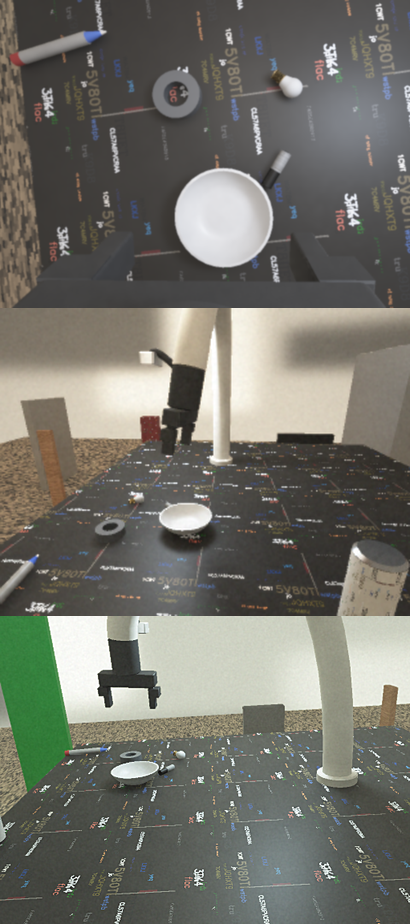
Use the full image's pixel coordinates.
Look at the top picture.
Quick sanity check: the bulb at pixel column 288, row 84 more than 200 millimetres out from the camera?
yes
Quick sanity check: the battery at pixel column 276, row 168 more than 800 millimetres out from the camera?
no
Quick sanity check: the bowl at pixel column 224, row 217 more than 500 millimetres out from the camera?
no
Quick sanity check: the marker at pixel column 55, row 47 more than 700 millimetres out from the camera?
no
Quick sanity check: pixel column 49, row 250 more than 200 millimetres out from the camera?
yes
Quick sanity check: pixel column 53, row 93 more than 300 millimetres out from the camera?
yes
